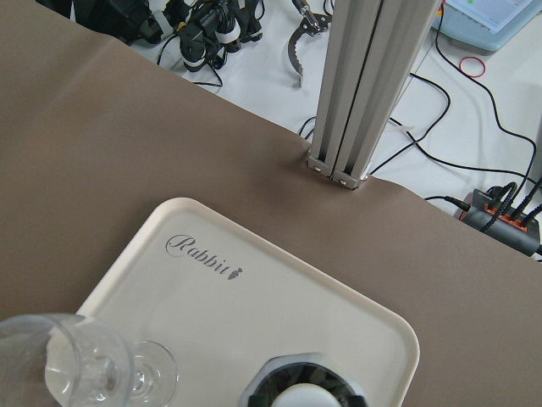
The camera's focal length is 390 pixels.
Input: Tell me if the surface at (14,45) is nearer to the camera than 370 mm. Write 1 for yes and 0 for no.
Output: 0
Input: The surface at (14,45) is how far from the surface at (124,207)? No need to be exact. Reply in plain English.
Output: That's roughly 313 mm.
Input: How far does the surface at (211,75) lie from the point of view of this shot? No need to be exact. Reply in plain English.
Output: Looks like 647 mm.
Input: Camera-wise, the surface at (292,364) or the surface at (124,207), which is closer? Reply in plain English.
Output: The surface at (292,364) is the nearer one.
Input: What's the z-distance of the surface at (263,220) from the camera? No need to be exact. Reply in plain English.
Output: About 436 mm from the camera.
